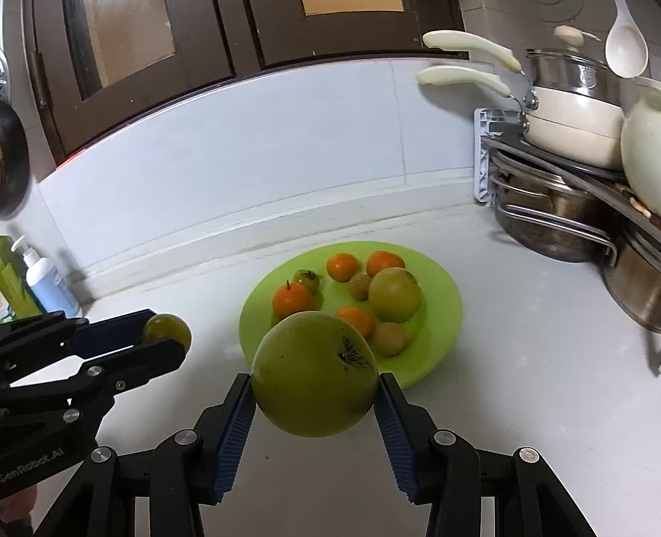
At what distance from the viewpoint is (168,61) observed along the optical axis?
1.089 ft

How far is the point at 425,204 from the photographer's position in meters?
0.460

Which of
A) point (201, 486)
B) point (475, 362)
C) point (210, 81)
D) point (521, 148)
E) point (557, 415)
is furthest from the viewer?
point (210, 81)

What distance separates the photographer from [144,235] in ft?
1.347

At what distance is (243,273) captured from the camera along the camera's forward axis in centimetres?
40.2

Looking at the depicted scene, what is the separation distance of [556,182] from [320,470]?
0.376 metres

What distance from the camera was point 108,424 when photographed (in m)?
0.216

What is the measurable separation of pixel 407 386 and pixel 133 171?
44.3 centimetres

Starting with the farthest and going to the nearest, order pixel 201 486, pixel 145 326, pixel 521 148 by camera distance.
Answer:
pixel 521 148 > pixel 145 326 > pixel 201 486

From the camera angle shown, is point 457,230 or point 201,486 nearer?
point 201,486

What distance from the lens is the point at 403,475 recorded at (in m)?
0.068

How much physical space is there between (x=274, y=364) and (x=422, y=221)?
0.393 metres

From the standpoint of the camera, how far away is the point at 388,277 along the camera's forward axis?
0.263m

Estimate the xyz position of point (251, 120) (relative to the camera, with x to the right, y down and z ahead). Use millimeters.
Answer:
(-103, -201, 361)

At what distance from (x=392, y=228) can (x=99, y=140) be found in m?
0.467

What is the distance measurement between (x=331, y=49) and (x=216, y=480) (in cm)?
50.5

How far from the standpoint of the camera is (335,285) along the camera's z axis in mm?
337

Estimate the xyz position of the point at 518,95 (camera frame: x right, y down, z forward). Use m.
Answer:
(0.265, -0.250, 0.310)

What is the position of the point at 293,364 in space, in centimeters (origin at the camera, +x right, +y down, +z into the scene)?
(-1.2, 3.1, 9.2)

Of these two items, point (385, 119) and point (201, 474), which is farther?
point (385, 119)

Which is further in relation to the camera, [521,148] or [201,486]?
[521,148]

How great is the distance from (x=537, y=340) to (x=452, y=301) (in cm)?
9.6

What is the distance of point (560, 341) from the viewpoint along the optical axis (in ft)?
0.730
